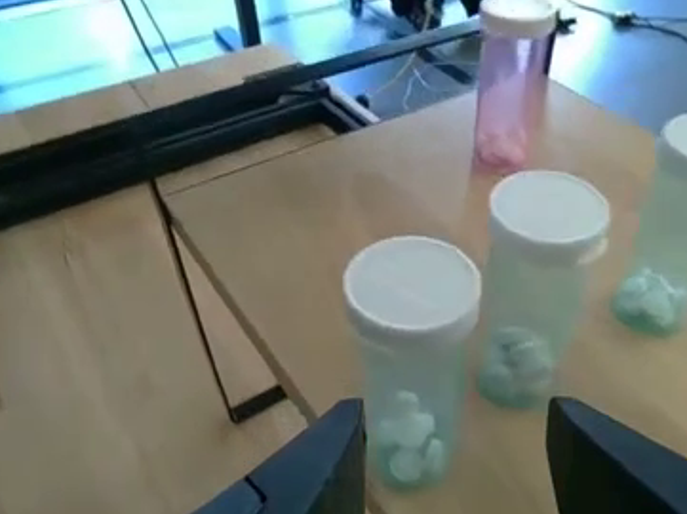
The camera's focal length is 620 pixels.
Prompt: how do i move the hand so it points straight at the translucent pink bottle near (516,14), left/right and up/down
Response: Right: 2.6 cm, then up: 7.8 cm.

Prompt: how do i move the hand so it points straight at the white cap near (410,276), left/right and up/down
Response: Left: 1.0 cm, then up: 2.1 cm.

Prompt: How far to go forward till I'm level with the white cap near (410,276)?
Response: 1.9 cm.

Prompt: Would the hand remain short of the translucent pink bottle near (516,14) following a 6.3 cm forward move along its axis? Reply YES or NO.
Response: YES.

